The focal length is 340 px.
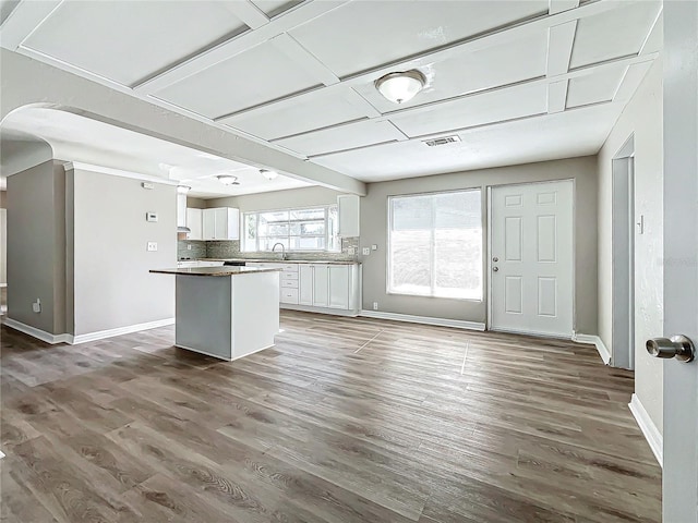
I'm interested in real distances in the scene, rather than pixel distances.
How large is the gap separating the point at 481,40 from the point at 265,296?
324 centimetres

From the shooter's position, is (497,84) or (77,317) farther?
(77,317)

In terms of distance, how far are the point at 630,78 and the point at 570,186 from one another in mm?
2251

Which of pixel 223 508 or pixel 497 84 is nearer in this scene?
pixel 223 508

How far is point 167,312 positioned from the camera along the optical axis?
532 centimetres

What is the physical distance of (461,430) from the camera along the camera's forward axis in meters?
2.21

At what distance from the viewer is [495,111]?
2.99 metres

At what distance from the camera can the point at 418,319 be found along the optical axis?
18.3 ft

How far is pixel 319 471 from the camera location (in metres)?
1.81

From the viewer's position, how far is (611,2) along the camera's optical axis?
5.45 ft

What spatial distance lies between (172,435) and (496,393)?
2398 mm

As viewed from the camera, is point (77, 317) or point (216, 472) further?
point (77, 317)

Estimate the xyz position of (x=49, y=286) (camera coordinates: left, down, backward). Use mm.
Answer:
(3753, 308, -4281)

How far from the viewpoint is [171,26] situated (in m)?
1.86

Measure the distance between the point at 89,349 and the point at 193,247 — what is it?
5015 millimetres

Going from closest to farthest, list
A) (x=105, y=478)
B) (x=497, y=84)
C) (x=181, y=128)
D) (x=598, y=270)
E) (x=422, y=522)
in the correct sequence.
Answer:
(x=422, y=522) → (x=105, y=478) → (x=497, y=84) → (x=181, y=128) → (x=598, y=270)

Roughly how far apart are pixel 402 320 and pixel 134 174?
455 cm

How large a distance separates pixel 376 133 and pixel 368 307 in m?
3.36

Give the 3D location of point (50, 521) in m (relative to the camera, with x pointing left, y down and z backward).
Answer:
(1.28, 1.11, -1.46)

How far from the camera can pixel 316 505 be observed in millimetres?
1570

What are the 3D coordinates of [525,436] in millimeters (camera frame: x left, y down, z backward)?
(-1103, 1096, -2139)

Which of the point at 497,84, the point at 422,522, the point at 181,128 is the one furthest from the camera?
the point at 181,128

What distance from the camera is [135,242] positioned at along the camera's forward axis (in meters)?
4.81
